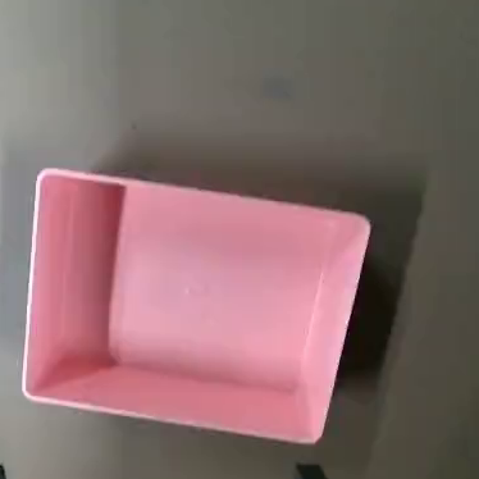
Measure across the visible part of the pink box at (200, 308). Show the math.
Real span ≈ 32.1 cm
Edges: (29, 282), (345, 331)
Apparent span = sqrt((345 - 29)^2 + (331 - 282)^2) = 320 px
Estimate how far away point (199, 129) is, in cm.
54.8
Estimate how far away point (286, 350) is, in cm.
60.1
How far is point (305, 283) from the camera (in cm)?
58.0
